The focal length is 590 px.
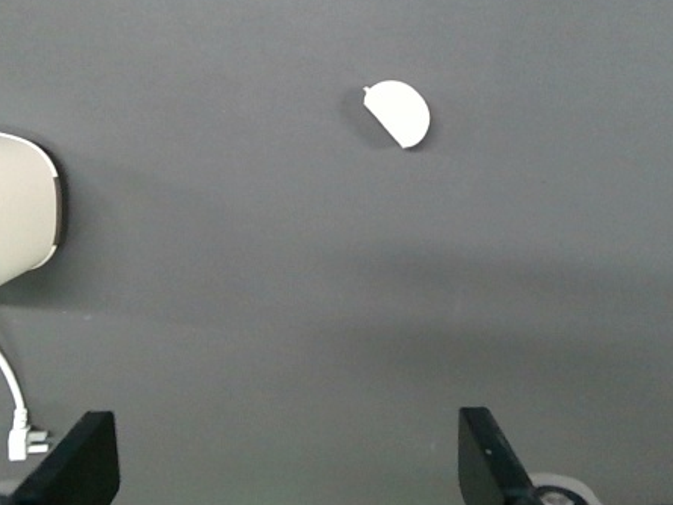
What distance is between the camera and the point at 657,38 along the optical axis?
0.51 metres

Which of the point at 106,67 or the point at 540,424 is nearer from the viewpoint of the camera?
the point at 106,67

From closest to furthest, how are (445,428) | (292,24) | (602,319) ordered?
1. (292,24)
2. (602,319)
3. (445,428)

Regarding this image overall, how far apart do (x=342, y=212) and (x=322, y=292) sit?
85mm

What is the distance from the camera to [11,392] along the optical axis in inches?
25.46

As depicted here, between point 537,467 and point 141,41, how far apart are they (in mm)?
590

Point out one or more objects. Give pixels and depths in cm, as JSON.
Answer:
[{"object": "bun", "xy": [398, 115], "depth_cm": 52.8}]

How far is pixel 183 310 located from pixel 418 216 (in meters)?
0.26

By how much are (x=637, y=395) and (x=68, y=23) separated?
668mm

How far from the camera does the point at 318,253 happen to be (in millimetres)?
582

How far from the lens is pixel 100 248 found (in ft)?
1.95

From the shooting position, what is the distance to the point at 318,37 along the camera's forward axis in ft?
1.72

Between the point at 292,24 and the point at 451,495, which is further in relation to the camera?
the point at 451,495

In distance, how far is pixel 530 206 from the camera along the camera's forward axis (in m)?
0.56

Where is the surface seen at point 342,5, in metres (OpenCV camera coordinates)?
(0.005, -0.222, 0.516)

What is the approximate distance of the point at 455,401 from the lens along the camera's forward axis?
618 mm

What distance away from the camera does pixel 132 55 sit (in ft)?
1.77

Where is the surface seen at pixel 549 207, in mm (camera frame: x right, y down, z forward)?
(202, -43, 556)
